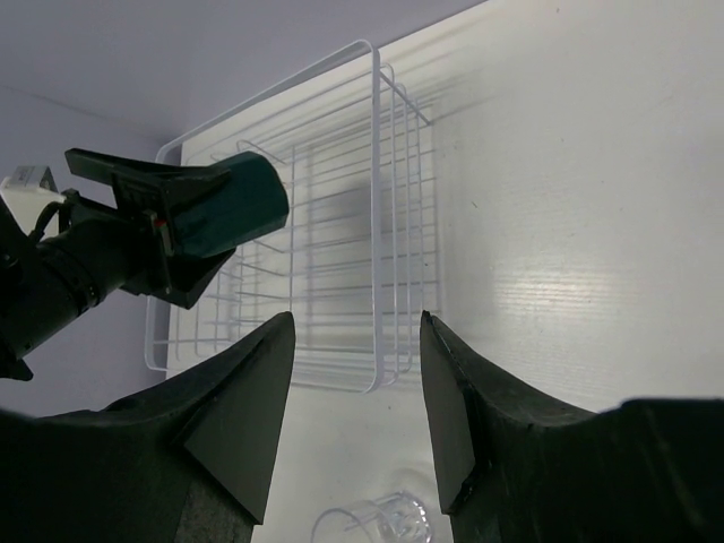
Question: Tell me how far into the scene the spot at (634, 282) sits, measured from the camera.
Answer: The depth is 0.341 meters.

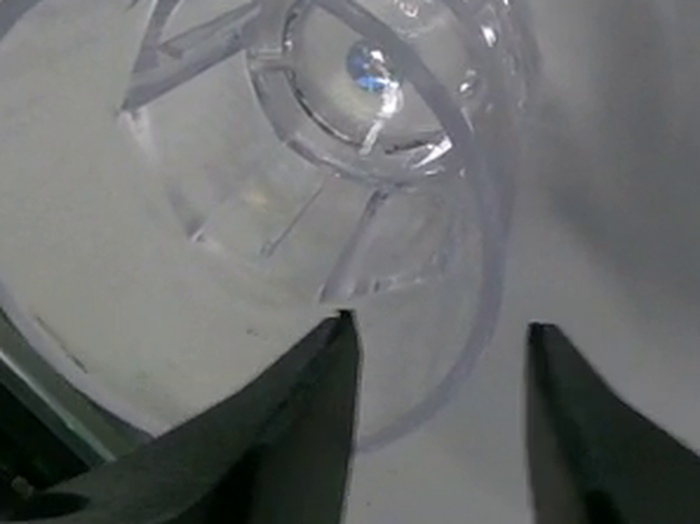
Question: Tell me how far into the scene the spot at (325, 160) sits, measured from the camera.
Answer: The depth is 0.222 meters.

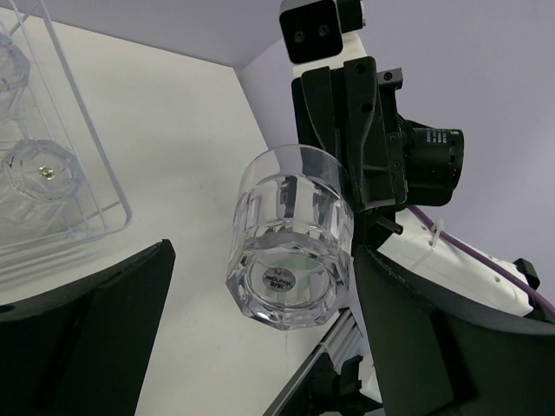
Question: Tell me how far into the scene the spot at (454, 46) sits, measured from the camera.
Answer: The depth is 0.682 meters.

